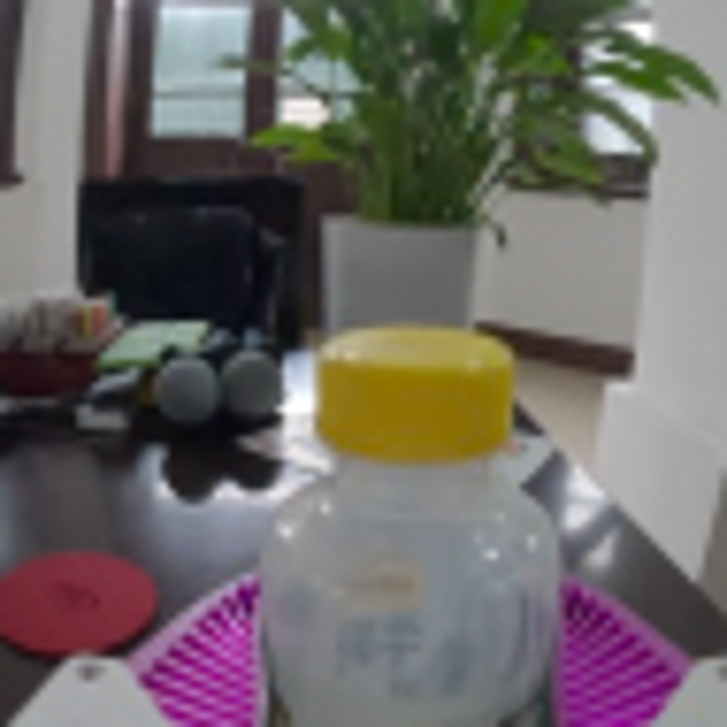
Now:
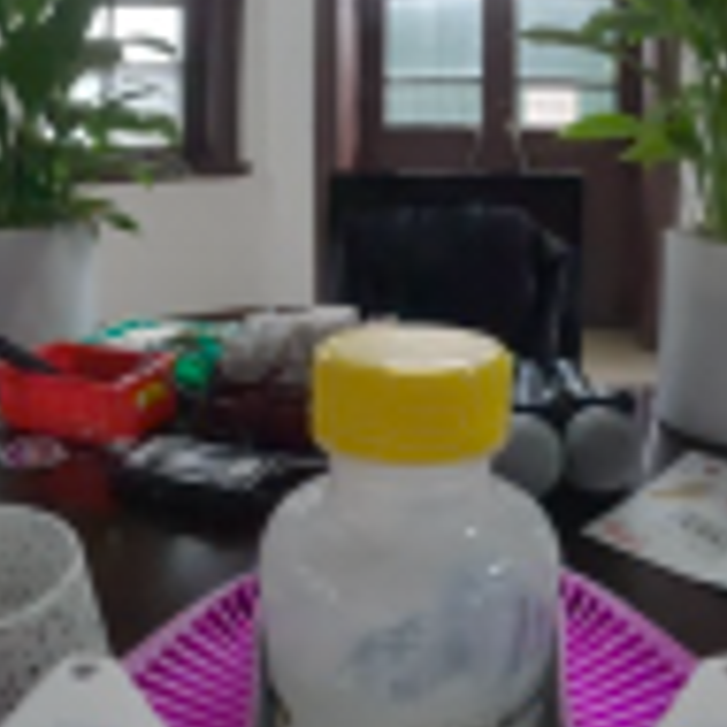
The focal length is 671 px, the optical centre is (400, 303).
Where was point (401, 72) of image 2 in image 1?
[169, 84]
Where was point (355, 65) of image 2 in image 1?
[126, 76]
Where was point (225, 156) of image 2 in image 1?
[0, 166]
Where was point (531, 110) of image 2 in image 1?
[288, 119]
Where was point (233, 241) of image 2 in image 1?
[6, 250]
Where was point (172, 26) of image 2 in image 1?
out of view
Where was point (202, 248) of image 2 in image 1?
out of view
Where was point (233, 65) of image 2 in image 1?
[11, 74]
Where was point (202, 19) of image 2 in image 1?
out of view
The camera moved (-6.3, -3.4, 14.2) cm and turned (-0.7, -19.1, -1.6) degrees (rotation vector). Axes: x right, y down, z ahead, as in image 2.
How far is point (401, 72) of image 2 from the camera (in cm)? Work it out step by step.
In image 1: (169, 84)
Lens distortion: too large to triangulate
Depth by eye ~ 339.2 cm
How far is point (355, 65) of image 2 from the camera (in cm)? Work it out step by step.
In image 1: (126, 76)
Lens distortion: too large to triangulate
Depth by eye ~ 330.3 cm
